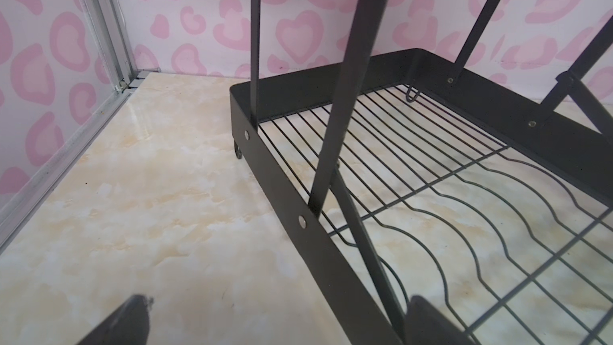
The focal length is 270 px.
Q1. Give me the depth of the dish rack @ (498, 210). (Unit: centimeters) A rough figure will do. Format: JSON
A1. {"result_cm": 26}

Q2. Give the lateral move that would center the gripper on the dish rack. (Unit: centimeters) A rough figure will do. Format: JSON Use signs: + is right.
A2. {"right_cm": 21}

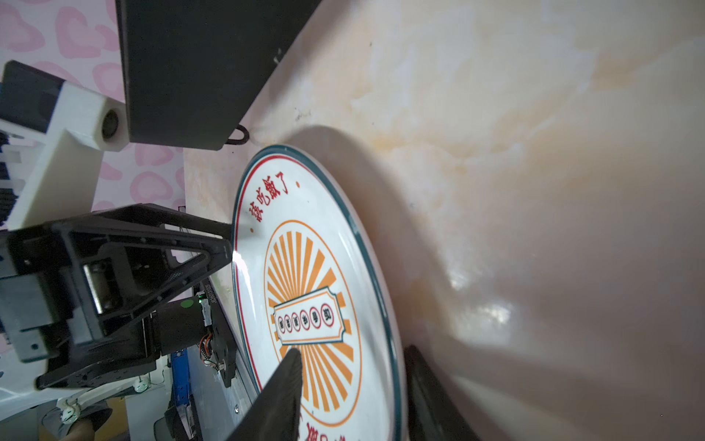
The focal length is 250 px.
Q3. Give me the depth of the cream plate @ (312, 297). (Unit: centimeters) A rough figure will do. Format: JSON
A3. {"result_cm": 15}

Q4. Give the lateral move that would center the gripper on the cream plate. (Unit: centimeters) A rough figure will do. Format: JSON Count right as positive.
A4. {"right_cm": -2}

